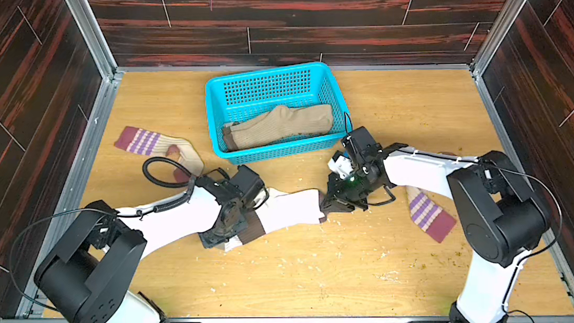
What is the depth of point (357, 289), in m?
0.824
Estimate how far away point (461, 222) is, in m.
0.540
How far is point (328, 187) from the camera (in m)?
0.857
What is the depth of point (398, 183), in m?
0.704
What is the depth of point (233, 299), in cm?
81.4
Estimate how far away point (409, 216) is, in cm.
91.7
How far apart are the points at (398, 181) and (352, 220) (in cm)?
26.9
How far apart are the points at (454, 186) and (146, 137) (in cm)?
80.5
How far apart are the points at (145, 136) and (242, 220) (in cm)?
40.8
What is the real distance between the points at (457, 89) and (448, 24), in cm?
20.0
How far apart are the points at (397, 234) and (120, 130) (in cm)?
77.4
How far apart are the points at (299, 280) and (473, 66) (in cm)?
88.1
